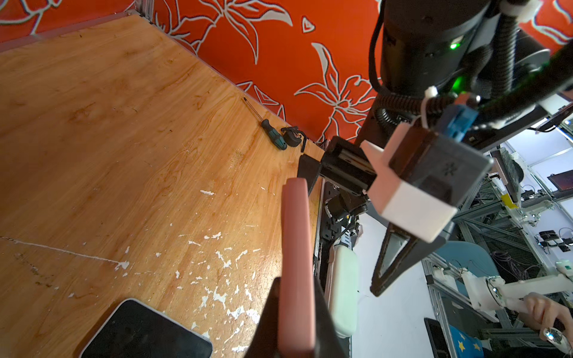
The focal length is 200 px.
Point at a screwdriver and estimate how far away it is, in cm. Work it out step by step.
Location: (275, 137)
Edge pixels: (245, 102), (285, 149)
Apparent size = sqrt((285 - 245)^2 + (149 - 102)^2) = 62 px
Physical size: about 20.1 cm
Distance = focal length * physical size / apparent size = 200 * 20.1 / 62 = 64.8 cm
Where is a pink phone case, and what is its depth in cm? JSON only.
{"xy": [297, 330], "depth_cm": 5.8}
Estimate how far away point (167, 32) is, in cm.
67.2
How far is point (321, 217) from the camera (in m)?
0.582
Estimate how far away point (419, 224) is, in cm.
9.7
